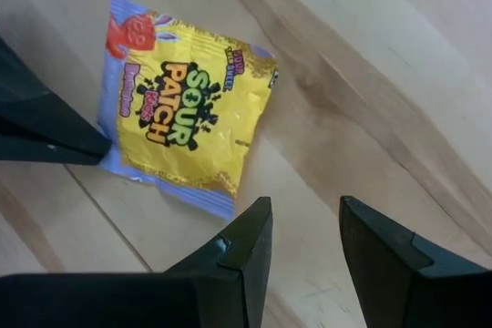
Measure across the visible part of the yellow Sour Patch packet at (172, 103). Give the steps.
Real size ~ 7.2 cm
Opposite edges: (148, 174), (198, 28)
Apparent size = sqrt((198 - 148)**2 + (174 - 28)**2) = 154 px
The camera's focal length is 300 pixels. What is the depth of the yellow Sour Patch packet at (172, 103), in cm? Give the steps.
Depth = focal length * real size / apparent size = 300 * 7.2 / 154 = 14.0 cm
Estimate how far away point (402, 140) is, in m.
0.131
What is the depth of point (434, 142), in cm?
12.9
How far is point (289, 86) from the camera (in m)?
0.138
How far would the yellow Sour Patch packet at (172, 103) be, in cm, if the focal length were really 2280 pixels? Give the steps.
Depth = focal length * real size / apparent size = 2280 * 7.2 / 154 = 106.6 cm
